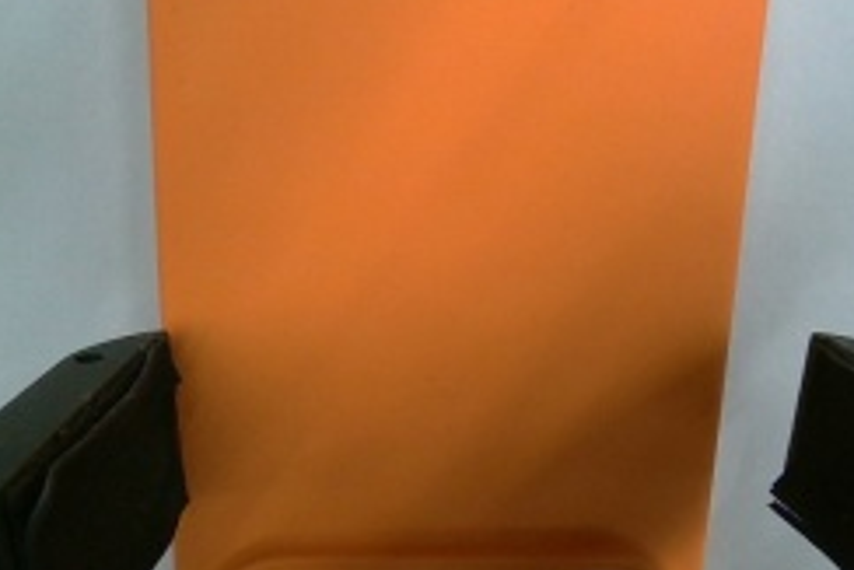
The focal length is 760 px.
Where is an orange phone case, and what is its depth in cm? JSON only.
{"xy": [456, 271], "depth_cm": 9.0}
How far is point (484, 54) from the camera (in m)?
0.085
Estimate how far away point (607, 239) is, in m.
0.090
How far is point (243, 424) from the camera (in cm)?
9.3
